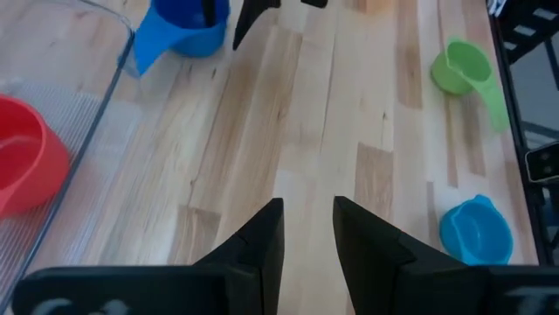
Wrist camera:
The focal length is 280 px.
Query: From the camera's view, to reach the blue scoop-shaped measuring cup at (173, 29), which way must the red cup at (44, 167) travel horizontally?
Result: right
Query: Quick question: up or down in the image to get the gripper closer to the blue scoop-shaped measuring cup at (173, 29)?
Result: up
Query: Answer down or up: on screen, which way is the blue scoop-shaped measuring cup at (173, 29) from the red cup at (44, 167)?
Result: up
